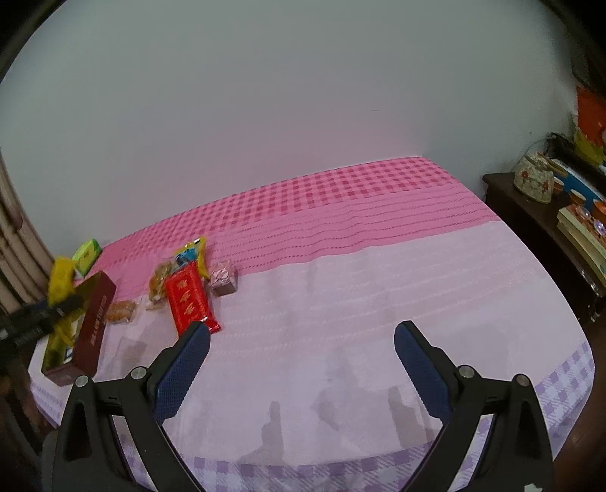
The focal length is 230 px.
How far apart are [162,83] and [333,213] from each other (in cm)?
49.0

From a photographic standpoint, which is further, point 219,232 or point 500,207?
point 500,207

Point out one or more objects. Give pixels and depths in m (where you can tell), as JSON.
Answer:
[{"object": "orange biscuit pack", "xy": [121, 310], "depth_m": 0.302}, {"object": "pink-wrapped square", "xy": [224, 278], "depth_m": 0.293}, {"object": "maroon-sided box", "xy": [94, 322]}, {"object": "dark cabinet", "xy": [503, 189]}, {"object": "green carton", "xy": [87, 255]}, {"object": "red packet", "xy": [188, 298], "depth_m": 0.271}]

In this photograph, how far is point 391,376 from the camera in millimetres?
177

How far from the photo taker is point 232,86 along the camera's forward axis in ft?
1.26

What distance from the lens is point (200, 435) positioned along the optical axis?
0.16 metres

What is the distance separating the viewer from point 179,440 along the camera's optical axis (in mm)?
158

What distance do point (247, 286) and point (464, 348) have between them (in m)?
0.27

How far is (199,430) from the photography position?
16.8 cm

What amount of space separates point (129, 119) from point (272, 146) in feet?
1.27

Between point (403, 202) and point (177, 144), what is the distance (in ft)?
1.67

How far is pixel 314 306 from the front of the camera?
256 millimetres

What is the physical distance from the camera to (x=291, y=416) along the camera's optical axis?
171 millimetres

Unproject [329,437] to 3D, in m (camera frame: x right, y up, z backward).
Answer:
(0.022, -0.148, -0.151)

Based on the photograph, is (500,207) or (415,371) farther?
(500,207)

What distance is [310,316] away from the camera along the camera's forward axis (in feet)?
0.81

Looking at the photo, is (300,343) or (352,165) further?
(352,165)

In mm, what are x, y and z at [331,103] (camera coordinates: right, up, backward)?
(62, 332, -424)
